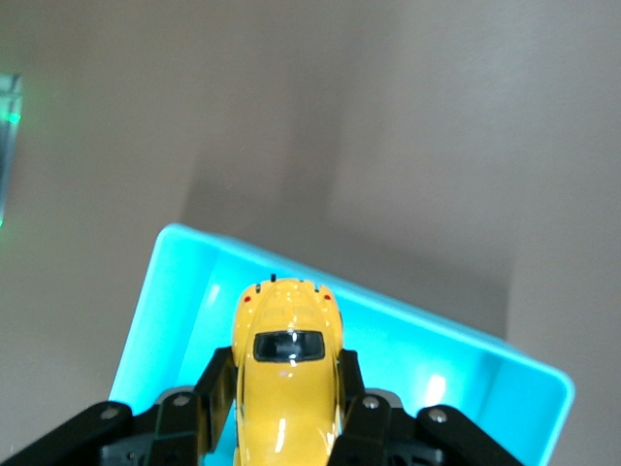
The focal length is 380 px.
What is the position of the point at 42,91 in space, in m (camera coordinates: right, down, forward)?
(-0.320, -0.169, 0.440)

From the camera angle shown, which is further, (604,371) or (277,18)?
(277,18)

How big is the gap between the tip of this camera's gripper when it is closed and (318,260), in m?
0.22

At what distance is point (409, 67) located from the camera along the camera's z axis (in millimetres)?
361

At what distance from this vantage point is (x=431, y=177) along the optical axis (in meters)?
0.36

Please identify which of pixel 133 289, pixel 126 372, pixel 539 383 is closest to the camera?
pixel 539 383

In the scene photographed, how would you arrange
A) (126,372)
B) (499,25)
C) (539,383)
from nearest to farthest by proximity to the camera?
(539,383) < (126,372) < (499,25)

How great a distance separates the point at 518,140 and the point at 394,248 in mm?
150

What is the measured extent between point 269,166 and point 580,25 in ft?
1.02

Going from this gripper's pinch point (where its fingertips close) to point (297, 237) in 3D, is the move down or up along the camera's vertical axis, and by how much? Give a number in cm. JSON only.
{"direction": "up", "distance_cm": 5.7}

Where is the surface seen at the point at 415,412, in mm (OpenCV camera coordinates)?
(100, 173, 363)

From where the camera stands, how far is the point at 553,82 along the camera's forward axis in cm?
33.7

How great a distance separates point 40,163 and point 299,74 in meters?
0.33

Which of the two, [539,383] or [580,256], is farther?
[580,256]

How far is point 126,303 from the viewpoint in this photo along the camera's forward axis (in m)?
0.42

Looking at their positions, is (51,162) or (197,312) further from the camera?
(51,162)

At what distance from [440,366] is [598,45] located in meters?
0.32

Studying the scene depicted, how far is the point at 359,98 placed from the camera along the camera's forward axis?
1.214ft

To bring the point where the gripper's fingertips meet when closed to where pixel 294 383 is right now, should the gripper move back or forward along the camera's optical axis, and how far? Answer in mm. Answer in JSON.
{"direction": "back", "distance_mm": 26}

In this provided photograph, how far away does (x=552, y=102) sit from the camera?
13.28 inches

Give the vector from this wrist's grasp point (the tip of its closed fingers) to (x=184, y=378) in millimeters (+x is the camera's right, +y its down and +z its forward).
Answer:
(-130, 98, 247)

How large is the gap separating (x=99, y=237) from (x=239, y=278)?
174 mm

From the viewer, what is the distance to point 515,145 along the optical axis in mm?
343

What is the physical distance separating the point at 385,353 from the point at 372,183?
167 mm

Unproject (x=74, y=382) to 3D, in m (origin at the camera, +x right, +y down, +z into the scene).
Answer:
(-0.279, 0.172, 0.434)

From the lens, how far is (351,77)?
1.218 feet

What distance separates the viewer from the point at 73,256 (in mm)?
433
